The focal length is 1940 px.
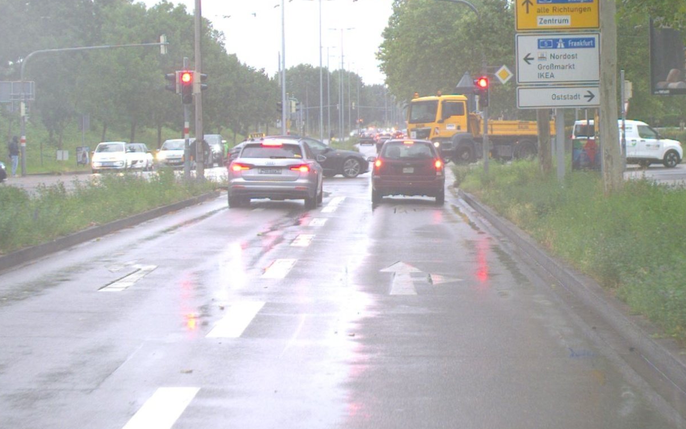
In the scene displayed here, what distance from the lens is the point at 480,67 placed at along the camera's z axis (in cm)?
4470

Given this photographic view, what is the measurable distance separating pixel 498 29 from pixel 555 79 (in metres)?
4.51

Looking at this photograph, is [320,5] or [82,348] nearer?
[82,348]

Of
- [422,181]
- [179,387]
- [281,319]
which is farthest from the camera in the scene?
[422,181]

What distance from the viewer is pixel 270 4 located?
44483mm

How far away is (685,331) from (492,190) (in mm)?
34062

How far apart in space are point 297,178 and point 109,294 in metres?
22.0

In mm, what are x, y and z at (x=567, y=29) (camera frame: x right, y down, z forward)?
(5152, -4209, 44335)

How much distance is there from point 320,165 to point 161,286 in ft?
69.5

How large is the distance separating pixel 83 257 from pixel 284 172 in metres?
16.5

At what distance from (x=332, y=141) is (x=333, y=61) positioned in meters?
1.84

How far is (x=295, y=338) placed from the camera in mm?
14991

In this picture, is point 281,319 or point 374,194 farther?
point 374,194

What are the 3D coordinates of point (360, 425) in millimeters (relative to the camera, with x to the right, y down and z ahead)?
(91, 1117, 10390)

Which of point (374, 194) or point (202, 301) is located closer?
point (202, 301)

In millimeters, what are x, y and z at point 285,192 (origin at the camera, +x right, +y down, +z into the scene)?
(-1194, -446, 40088)

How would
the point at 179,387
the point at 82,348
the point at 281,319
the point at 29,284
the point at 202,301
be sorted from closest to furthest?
the point at 179,387 → the point at 82,348 → the point at 281,319 → the point at 202,301 → the point at 29,284

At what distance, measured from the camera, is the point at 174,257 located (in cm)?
2413

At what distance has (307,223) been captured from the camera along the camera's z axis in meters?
40.1

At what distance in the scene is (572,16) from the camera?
145 feet

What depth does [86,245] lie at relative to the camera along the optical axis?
26.0m

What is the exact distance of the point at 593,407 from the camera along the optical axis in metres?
44.6

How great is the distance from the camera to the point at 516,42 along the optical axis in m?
48.2
